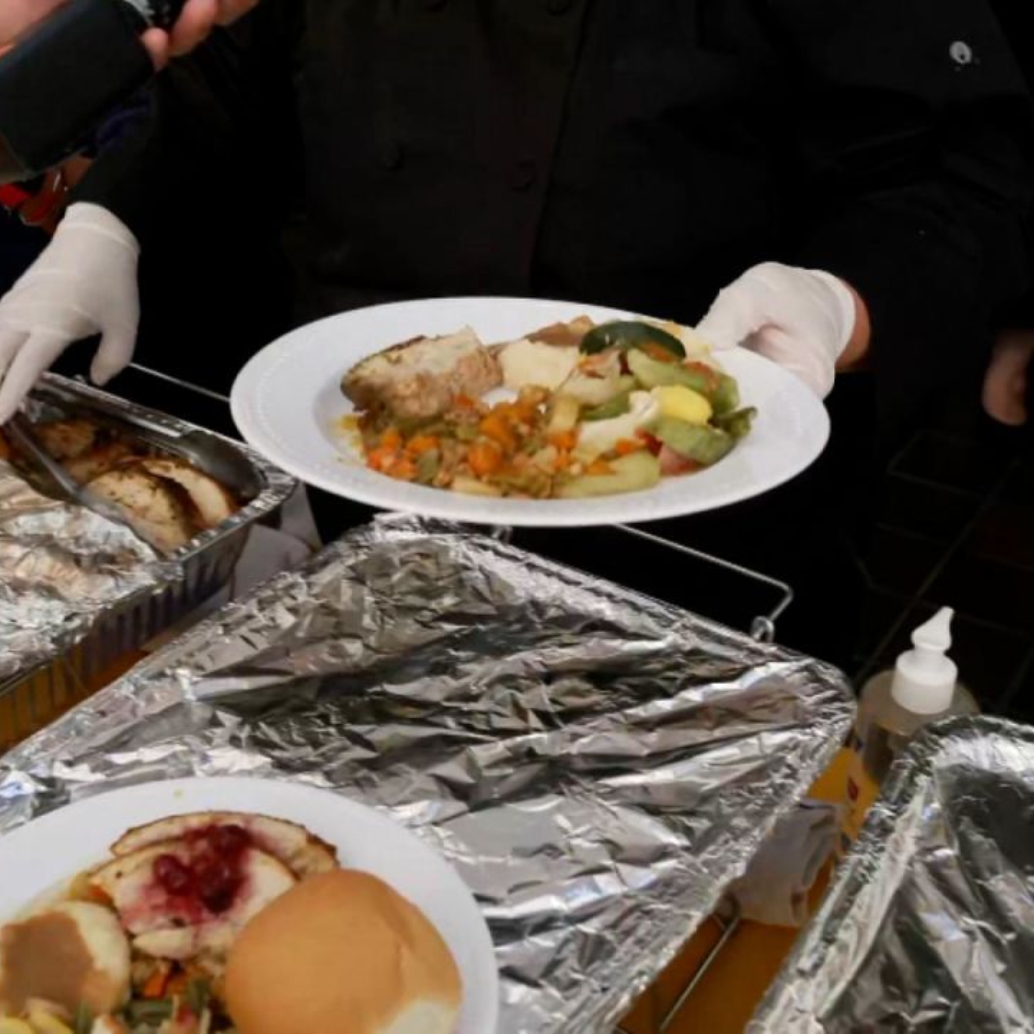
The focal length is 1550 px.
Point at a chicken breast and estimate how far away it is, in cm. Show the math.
Position in the image: (259, 829)
Edge pixels: (119, 837), (333, 849)
Size in pixels = sqrt((333 - 119)^2 + (849 - 837)^2) = 214 px
Physical size: about 8.7 cm
Distance from the camera = focal length * physical size / size in pixels = 1550 * 8.7 / 214 = 63.0 cm
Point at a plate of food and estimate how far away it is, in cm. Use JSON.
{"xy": [191, 928], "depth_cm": 59.4}
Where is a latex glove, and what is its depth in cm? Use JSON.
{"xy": [55, 313], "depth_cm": 99.2}
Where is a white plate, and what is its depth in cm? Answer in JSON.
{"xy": [91, 833], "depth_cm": 64.6}
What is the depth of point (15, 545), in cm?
87.3
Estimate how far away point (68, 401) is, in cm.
104.0
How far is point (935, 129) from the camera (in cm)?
90.8
